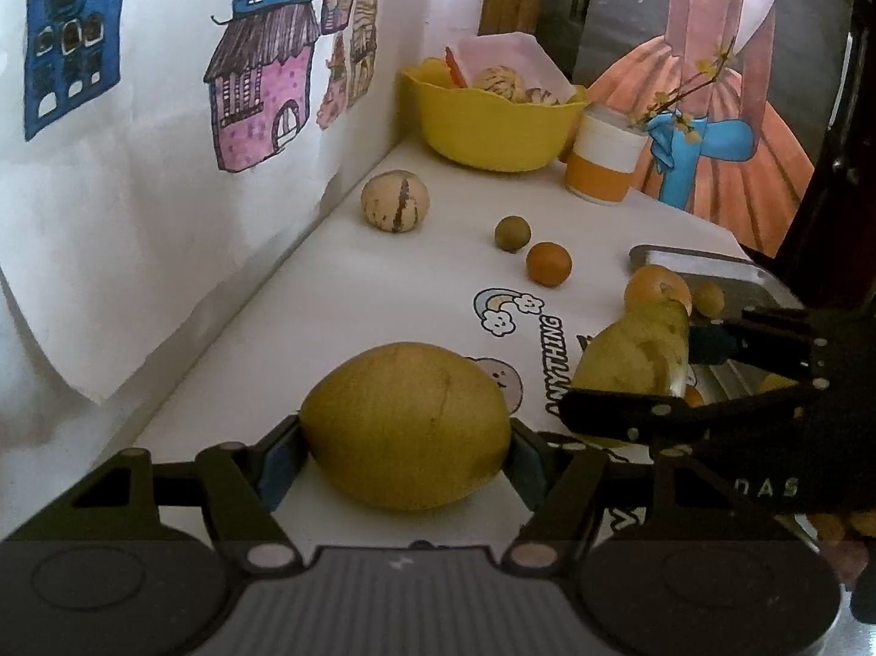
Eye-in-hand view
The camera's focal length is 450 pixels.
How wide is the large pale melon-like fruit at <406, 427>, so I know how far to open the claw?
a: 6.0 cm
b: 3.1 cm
a
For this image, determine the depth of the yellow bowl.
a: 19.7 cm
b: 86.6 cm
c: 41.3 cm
c
